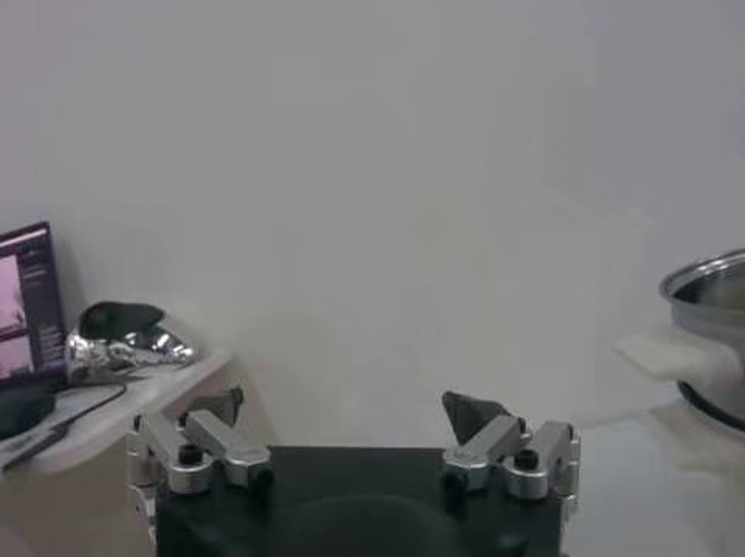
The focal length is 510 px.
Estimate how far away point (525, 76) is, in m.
0.64
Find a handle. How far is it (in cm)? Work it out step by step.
Location: (671, 355)
Edges: (615, 347), (741, 362)
Span in pixels = sqrt((741 - 615)**2 + (362 - 347)**2) = 127 px
True span ~ 7.7 cm
Distance = focal length * true span / span in pixels = 510 * 7.7 / 127 = 30.9 cm
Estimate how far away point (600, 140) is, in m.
0.62
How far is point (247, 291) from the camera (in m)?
0.75
